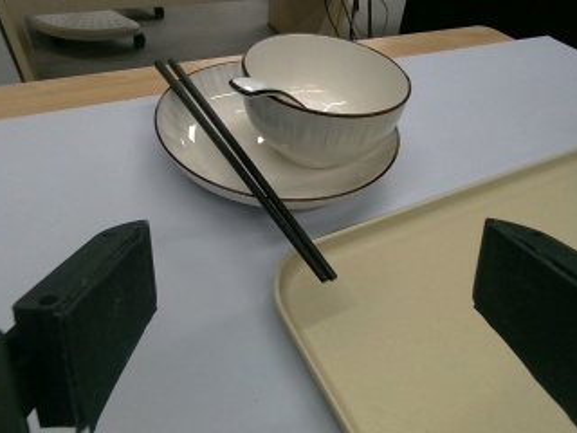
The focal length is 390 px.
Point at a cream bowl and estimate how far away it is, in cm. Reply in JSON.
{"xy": [352, 85], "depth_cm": 30.2}
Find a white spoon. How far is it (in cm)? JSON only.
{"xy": [251, 87], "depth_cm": 20.7}
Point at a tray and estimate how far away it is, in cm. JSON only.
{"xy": [419, 372], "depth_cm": 19.7}
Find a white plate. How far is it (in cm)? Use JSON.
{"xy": [307, 186], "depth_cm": 27.6}
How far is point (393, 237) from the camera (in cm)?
25.9
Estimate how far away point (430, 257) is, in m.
0.25
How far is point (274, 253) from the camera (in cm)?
24.3
